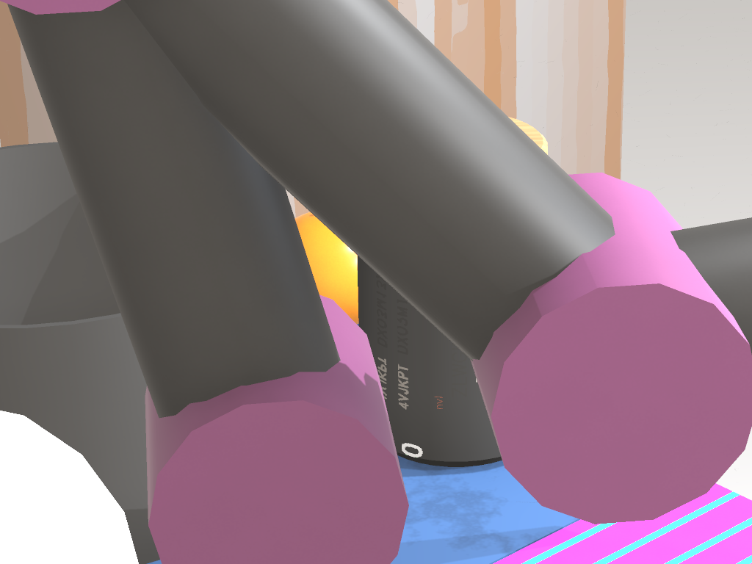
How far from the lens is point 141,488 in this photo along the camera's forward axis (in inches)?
36.46

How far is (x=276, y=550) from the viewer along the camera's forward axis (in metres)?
0.742

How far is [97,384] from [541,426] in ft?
0.827

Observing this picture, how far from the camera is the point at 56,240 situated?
1.079 m

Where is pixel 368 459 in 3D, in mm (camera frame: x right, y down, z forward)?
(-2, 57, 732)

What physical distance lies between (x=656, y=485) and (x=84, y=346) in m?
0.268

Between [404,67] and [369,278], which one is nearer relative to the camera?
[404,67]

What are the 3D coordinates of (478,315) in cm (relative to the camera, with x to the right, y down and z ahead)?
(3.2, 1.0, 71.0)

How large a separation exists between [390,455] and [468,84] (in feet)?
0.397

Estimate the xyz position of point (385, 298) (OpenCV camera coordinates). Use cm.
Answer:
(0.4, 0.7, 98.5)

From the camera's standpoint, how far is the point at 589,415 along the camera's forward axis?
0.704 metres

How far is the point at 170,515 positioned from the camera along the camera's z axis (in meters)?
0.733

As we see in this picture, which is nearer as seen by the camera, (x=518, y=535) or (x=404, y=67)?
(x=404, y=67)

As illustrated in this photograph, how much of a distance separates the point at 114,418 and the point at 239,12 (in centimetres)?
27.7

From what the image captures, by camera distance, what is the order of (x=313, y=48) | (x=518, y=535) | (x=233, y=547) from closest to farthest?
1. (x=313, y=48)
2. (x=233, y=547)
3. (x=518, y=535)

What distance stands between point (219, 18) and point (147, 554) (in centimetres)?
33.1

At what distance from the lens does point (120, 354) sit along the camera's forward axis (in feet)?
2.941

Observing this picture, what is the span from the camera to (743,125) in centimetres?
314.0

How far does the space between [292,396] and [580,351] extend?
94mm

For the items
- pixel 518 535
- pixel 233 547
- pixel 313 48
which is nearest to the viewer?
pixel 313 48

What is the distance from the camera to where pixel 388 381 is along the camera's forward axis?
100.1 cm

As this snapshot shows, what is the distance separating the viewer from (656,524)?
96.5 cm

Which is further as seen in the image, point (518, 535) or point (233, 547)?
point (518, 535)
